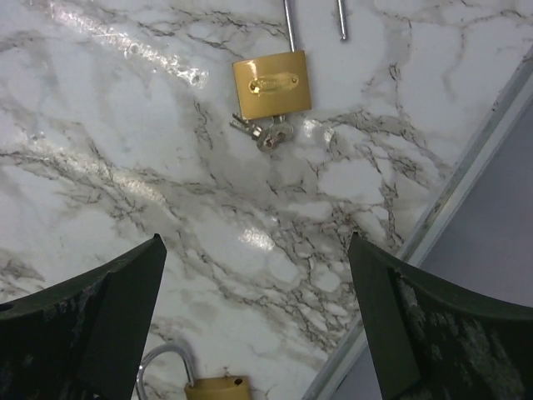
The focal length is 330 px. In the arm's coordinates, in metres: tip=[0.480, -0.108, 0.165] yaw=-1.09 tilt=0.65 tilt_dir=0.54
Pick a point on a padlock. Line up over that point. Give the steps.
Padlock: at (271, 82)
Where the gripper would land: (268, 187)
Error right in the image ~ 0.004 m
Error up in the image ~ 0.086 m
Image right, in the arm's axes = (cos(yaw), sin(yaw)) = (cos(-1.09), sin(-1.09)) = (0.462, -0.887)
Image up, in the arm's axes = (-sin(yaw), cos(yaw)) = (0.887, 0.462)
Move = error right * image right + error up * image up = 0.004 * (0.462, -0.887) + 0.086 * (0.887, 0.462) = (0.078, 0.036) m
Target = tip + move = (0.480, -0.108) + (0.078, 0.036) = (0.558, -0.072) m
Length of the move = sqrt(0.078**2 + 0.036**2) = 0.086 m
Lined up before the move (within 0.02 m)? 0.086 >= 0.02, so no
